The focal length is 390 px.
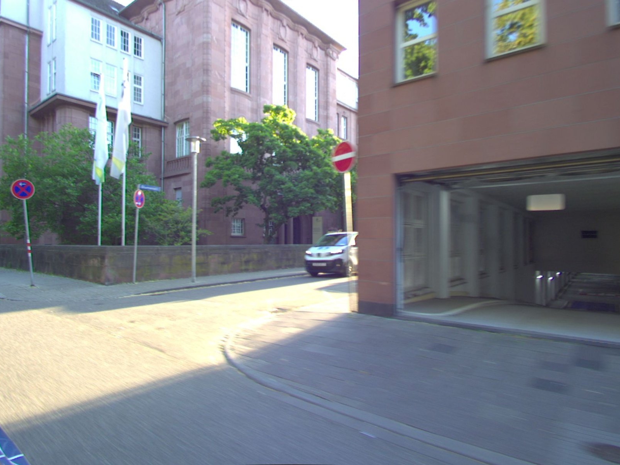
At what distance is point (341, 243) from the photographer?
18.2 meters

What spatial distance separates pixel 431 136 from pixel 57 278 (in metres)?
14.1

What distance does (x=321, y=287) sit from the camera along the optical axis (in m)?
12.9

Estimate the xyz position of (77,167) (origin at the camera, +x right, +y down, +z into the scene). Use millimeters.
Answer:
(-12491, -3411, 20151)

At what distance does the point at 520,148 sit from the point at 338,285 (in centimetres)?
829

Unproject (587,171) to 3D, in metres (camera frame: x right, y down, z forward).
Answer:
(5.71, -1.21, 8.27)

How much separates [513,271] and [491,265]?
3080 millimetres

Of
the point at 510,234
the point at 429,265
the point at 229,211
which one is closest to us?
the point at 429,265

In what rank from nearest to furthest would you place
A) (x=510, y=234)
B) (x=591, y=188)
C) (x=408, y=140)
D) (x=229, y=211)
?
(x=408, y=140) → (x=591, y=188) → (x=510, y=234) → (x=229, y=211)

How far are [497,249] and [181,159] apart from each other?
19.6m

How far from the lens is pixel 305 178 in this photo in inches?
820

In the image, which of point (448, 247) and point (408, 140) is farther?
point (448, 247)

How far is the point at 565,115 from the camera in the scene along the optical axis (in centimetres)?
543

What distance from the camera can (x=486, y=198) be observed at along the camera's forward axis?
42.5 ft

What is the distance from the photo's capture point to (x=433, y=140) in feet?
21.3

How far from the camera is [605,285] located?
44.3 metres

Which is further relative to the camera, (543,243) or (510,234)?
(543,243)

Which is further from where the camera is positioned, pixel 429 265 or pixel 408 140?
pixel 429 265

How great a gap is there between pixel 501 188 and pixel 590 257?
610 inches

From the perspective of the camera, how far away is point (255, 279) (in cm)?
1487

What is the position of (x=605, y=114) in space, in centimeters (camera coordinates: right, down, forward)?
(377, -148, 515)

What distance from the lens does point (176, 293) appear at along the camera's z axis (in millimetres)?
11318

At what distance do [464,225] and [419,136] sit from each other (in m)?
6.22
